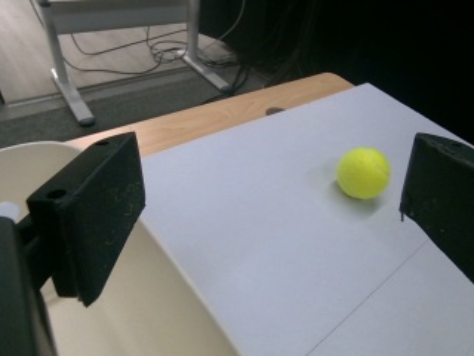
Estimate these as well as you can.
Any idea how wide the tennis ball is? Give it in cm. Leave out the unit.
6.6
